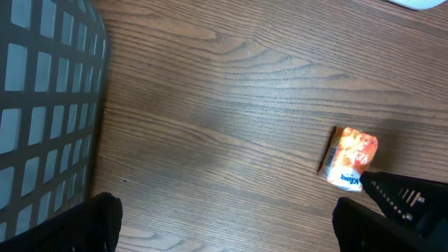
How long is it, the orange box?
A: 4.9 inches
B: 3.0 inches
Answer: B
